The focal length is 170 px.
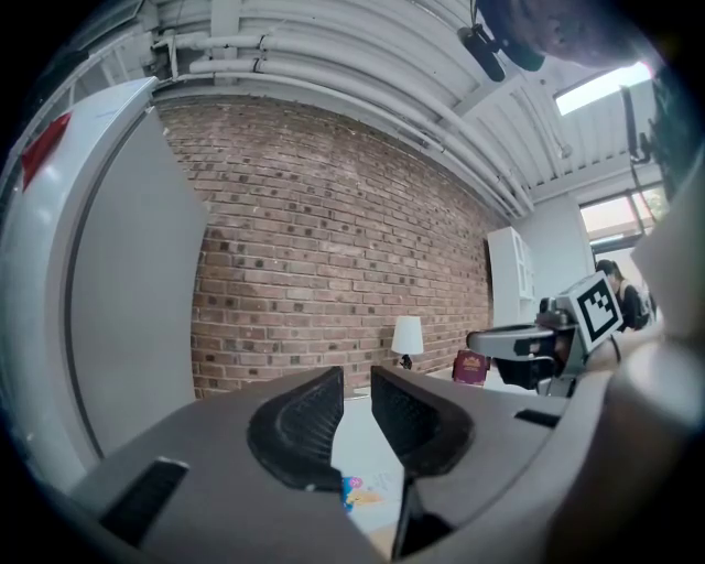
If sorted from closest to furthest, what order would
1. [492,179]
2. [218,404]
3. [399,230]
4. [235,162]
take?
[218,404]
[235,162]
[399,230]
[492,179]

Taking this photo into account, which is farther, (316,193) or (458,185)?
(458,185)

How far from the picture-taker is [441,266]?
1.094 meters

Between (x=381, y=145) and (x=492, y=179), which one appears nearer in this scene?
(x=381, y=145)

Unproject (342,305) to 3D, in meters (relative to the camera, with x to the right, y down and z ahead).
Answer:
(-0.049, 0.114, 0.779)

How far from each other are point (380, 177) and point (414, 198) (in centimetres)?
29.3

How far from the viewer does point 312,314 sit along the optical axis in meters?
0.720

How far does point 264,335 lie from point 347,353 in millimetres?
386

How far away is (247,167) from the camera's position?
0.654 meters

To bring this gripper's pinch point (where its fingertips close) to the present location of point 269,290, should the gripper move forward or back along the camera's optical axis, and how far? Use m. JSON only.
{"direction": "forward", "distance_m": 0.549}

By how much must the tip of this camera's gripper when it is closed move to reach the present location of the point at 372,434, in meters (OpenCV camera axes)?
(0.059, 0.448, 0.316)

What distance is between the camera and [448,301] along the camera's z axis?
1.090 m

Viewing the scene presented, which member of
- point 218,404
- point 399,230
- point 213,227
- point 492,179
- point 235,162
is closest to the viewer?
point 218,404

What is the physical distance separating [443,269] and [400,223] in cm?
46.5

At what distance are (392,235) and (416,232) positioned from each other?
212 millimetres

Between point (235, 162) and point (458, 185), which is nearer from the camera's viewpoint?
point (235, 162)

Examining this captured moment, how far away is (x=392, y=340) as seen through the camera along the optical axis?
0.867 m

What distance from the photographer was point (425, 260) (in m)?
1.034

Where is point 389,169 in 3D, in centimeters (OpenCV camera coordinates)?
(25.8, -79.0, 101.5)

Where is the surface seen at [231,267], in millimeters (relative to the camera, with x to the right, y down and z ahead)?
(-505, -61, 605)

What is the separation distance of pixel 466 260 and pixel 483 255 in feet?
1.241

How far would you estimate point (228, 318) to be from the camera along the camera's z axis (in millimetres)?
579

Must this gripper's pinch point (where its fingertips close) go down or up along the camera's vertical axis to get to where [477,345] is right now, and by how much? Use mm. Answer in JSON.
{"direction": "down", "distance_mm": 26}

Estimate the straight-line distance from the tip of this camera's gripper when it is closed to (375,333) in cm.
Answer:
76.0

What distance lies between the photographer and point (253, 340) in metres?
0.609

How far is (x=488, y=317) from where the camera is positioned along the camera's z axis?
1.333 m

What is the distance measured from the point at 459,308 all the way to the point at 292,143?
1.590 meters
